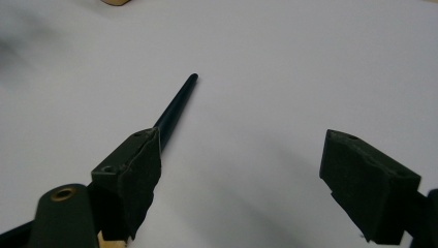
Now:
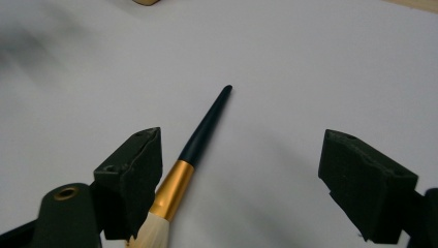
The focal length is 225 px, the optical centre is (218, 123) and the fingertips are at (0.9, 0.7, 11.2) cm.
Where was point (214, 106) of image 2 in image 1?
[178, 96]
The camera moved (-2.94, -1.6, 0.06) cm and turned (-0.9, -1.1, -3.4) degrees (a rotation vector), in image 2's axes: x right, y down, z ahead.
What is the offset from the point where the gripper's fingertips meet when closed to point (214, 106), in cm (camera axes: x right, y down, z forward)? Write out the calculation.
Same point in image 1: (178, 96)
Lens distortion: small
Without the rotation = (178, 96) rotated by (0.9, 1.1, 3.4) degrees = (184, 90)
Parallax in x = 184 - 214 = -30 px
Pixels from centre = 184 - 218 = -34 px
Depth = (focal length * move right - pixels from centre * move ahead) / parallax = (225 * (-2.94) - (-34) * 0.06) / (-30) = (-661.5 - (-2.04)) / (-30) = -659.46 / (-30) = 22.0 cm
Right of the camera = (x - centre x) * depth / focal length = (214 - 218) * 22.0 / 225 = -0.4 cm
Down from the camera = (y - centre y) * depth / focal length = (106 - 123) * 22.0 / 225 = -1.7 cm
From the fingertips = (right, down, depth) - fingertips = (-0.4, -1.7, 22.0) - (0.9, 0.7, 11.2) = (-1.3, -2.4, 10.8) cm
If I closed now, would that point be between the fingertips? no
